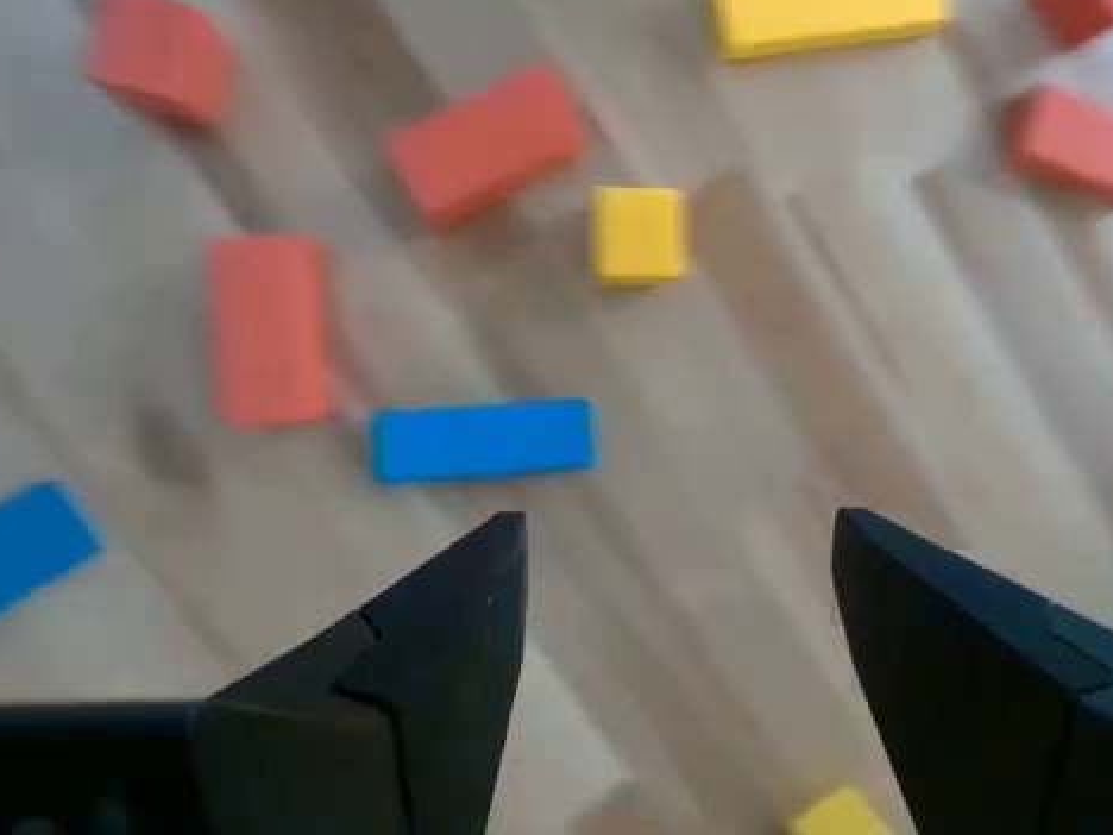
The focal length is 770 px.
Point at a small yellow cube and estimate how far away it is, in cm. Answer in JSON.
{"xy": [638, 234], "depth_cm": 26.4}
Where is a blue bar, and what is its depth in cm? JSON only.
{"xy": [479, 438], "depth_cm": 27.4}
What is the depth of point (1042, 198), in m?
0.319
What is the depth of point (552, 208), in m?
0.289
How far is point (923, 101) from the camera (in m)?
0.309
